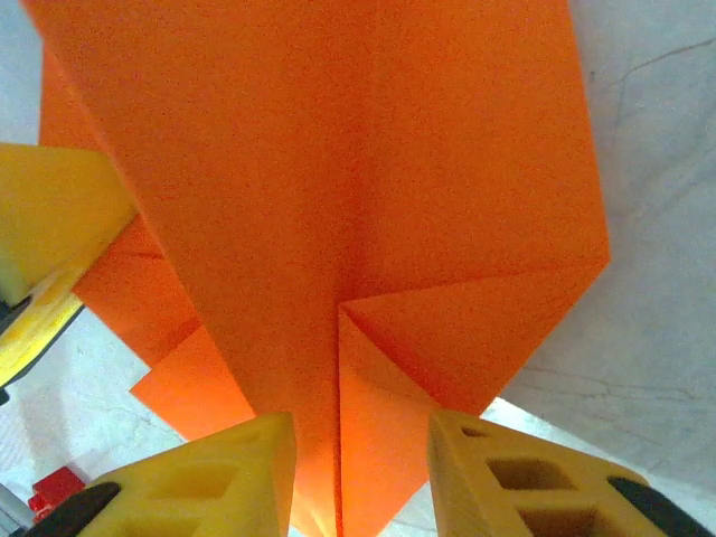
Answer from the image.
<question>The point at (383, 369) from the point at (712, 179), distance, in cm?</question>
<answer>about 6.9 cm</answer>
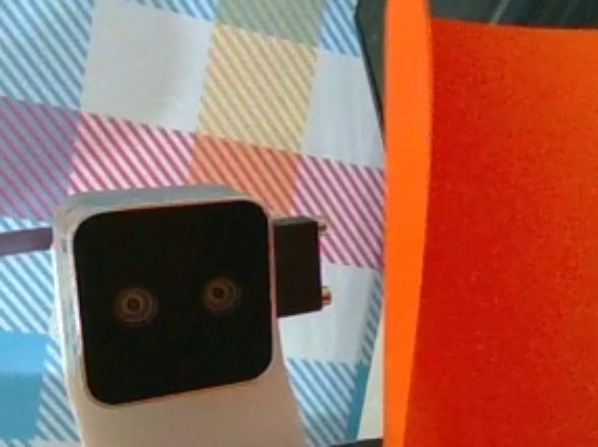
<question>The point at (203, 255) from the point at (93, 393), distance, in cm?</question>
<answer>about 3.7 cm</answer>
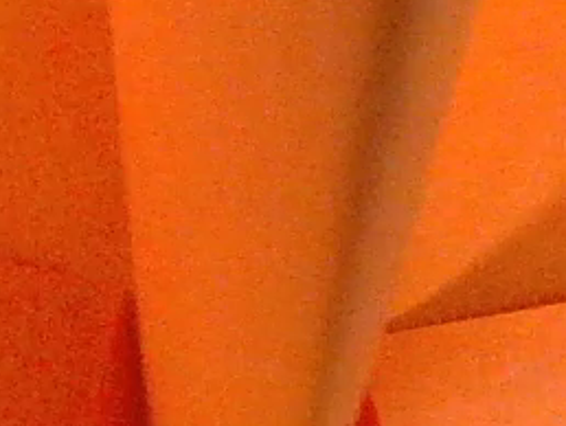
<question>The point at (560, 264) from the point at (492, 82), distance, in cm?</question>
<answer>about 1.8 cm</answer>
